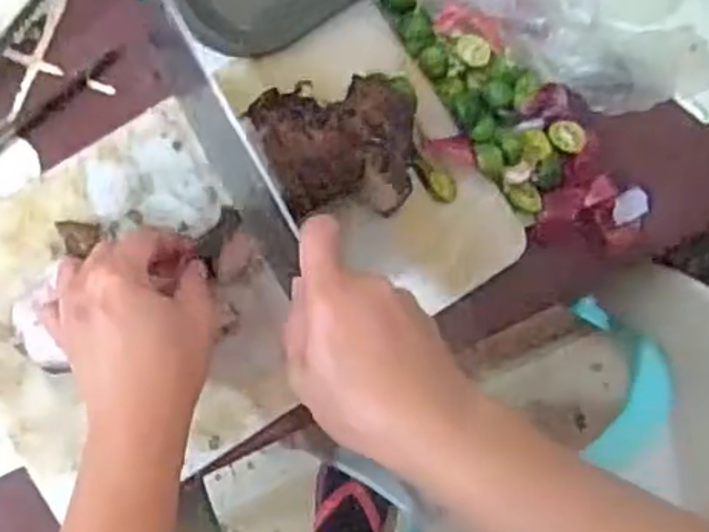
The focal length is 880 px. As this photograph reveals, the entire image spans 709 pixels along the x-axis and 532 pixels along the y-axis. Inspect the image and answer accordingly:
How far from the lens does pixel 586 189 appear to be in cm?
55.3

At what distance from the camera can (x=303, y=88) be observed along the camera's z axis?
518 mm

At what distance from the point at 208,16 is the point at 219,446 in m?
0.26

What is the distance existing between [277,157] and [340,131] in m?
0.04

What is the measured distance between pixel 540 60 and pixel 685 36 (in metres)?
0.11

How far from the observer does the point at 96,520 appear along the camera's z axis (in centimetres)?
36.8

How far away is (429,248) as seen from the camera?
53.7 cm

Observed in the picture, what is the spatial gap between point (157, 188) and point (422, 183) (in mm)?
160

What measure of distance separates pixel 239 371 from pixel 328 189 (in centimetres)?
12.0

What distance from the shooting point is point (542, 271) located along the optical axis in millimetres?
547

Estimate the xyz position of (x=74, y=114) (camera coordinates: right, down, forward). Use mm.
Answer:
(-172, -93, 530)

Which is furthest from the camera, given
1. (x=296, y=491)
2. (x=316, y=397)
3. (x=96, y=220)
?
(x=296, y=491)

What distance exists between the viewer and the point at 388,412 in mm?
393

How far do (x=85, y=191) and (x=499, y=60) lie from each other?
264mm

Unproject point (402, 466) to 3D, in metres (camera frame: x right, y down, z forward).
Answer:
(0.020, 0.089, 0.395)

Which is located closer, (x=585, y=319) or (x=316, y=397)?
(x=316, y=397)

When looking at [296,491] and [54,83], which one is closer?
[54,83]

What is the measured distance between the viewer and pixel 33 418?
0.49m

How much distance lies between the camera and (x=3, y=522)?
0.51 m

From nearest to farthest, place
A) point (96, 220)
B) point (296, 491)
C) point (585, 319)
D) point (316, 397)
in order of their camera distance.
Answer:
point (316, 397), point (96, 220), point (585, 319), point (296, 491)

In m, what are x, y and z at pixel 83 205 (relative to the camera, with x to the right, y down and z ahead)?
(-0.161, -0.036, 0.512)

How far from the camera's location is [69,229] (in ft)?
1.67

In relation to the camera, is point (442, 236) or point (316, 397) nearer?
point (316, 397)
